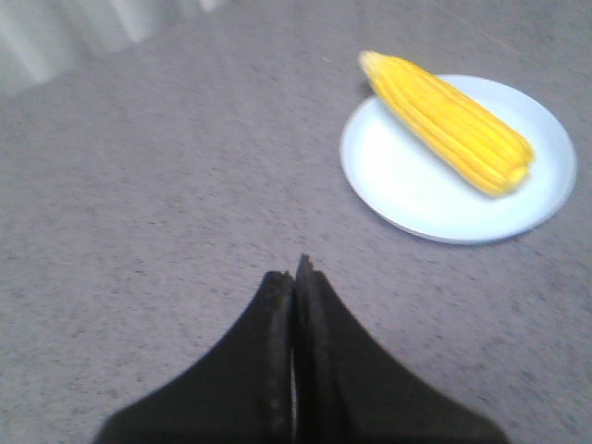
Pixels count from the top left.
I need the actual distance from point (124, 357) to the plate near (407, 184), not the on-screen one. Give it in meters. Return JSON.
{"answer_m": 0.261}
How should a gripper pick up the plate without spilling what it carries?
Grip it by a clear part of the rim and keep it level while lifting slowly.
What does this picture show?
A speckled grey-brown surface with a yellow, ridged, corn-like object resting on a pale round plate, and a dark pointed gripper in the foreground.
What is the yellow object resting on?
A pale round plate
